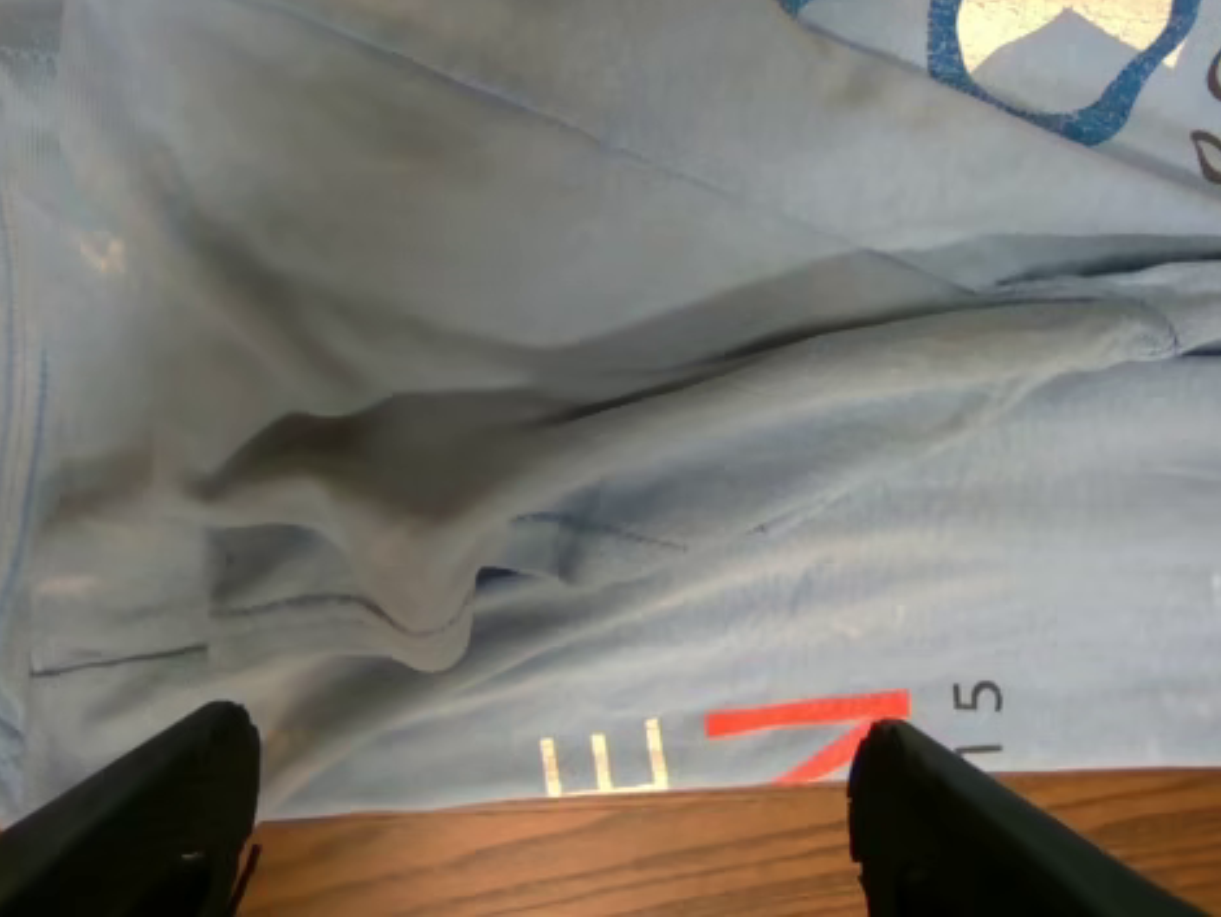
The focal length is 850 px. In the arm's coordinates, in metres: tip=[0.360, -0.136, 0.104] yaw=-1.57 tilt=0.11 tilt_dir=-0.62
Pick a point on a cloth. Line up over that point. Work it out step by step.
Cloth: at (614, 401)
Where the gripper would land: (528, 446)
Gap right in the picture ≈ 0.019 m
Gap up in the picture ≈ 0.008 m
Picture right, in the arm's axes = (cos(yaw), sin(yaw)) = (cos(-1.57), sin(-1.57)) = (0.001, -1.000)
Picture up, in the arm's axes = (-sin(yaw), cos(yaw)) = (1.000, 0.001)
Move = gap right × picture right + gap up × picture up = 0.019 × (0.001, -1.000) + 0.008 × (1.000, 0.001) = (0.008, -0.019) m
Goal = tip + move = (0.360, -0.136) + (0.008, -0.019) = (0.368, -0.155) m
Length of the move = √(0.008² + (-0.019)²) = 0.021 m
Lined up before the move (within 0.02 m)? 0.021 ≥ 0.02, so no
